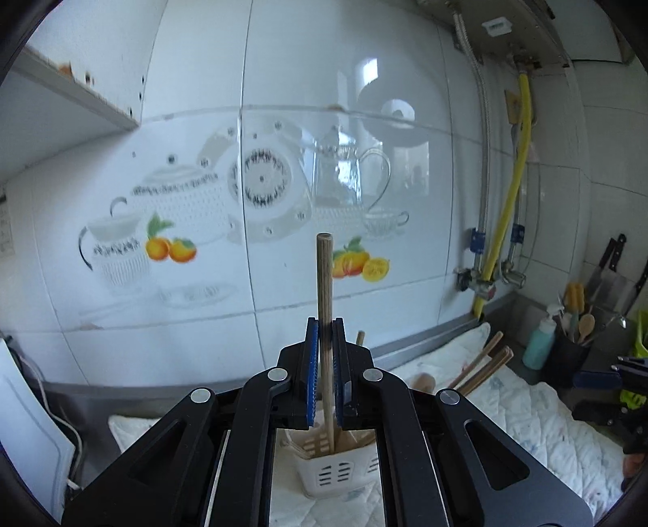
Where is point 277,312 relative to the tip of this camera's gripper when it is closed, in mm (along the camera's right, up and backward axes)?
(-64, -31, -190)

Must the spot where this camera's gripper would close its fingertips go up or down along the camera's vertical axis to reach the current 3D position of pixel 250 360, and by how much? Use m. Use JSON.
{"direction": "down", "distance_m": 0.106}

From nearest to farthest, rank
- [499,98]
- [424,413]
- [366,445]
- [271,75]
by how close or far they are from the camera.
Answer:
[424,413] → [366,445] → [271,75] → [499,98]

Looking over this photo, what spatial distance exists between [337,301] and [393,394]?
0.926ft

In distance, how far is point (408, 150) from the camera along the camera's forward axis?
324 mm

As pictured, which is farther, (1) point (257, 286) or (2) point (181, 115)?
(1) point (257, 286)

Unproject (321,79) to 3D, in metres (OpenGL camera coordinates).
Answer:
(-0.006, 0.230, -0.253)

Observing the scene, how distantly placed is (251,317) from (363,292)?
16.3 centimetres

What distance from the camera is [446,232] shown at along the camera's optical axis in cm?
39.2

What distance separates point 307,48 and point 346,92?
0.082 meters

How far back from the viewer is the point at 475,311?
479mm

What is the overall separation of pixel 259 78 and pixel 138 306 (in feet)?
1.035

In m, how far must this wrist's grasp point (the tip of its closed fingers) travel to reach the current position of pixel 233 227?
0.191

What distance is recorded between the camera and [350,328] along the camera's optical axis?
1.223 ft

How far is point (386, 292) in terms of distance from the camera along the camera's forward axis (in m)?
0.377

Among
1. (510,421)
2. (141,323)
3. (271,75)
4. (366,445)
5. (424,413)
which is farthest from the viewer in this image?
(510,421)

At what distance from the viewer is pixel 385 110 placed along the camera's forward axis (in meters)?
0.294

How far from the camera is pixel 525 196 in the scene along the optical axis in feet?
1.571

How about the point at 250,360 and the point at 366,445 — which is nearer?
the point at 366,445

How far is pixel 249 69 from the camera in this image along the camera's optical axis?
0.220m

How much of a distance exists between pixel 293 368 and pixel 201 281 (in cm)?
23.2

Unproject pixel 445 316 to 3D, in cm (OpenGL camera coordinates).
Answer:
(23.9, -10.9, -45.4)

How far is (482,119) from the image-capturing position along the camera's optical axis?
0.978 ft

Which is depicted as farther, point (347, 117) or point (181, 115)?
point (347, 117)

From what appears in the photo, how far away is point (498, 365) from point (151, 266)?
1.348ft

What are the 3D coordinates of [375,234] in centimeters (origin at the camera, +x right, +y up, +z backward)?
(6.8, 3.9, -34.1)

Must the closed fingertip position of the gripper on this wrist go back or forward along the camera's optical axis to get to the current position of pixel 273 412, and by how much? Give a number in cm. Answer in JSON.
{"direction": "back", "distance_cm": 6.5}
